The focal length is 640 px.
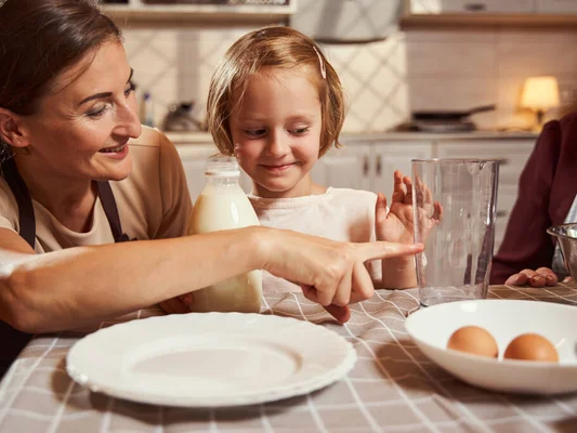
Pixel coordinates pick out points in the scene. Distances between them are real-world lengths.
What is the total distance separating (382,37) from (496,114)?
94cm

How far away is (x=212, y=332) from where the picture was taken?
2.48 ft

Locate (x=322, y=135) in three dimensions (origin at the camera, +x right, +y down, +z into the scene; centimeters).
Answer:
(8, -20, 161)

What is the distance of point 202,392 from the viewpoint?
58cm

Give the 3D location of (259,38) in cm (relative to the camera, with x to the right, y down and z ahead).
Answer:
(-7, -42, 151)

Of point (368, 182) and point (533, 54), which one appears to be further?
point (533, 54)

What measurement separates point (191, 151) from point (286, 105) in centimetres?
211

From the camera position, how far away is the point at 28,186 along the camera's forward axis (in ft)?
4.18

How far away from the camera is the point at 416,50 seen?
426cm

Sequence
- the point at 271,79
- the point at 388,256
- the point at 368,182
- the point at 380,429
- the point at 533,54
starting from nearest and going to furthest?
the point at 380,429 → the point at 388,256 → the point at 271,79 → the point at 368,182 → the point at 533,54

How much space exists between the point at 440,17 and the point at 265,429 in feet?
13.2

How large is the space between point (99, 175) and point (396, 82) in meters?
3.39

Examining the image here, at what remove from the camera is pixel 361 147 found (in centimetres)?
362

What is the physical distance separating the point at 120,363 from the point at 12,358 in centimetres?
69

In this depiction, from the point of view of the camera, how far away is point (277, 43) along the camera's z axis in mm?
1469

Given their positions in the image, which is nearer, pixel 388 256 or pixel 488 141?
pixel 388 256

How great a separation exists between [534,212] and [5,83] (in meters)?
1.26

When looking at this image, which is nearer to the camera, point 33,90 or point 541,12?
point 33,90

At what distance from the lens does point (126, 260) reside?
30.6 inches

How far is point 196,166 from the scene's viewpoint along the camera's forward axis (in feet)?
11.2

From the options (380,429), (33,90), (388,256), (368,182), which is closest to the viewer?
(380,429)

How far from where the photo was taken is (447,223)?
0.86 m

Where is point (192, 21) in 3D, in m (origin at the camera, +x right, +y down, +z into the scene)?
(-0.61, -1.23, 4.01)
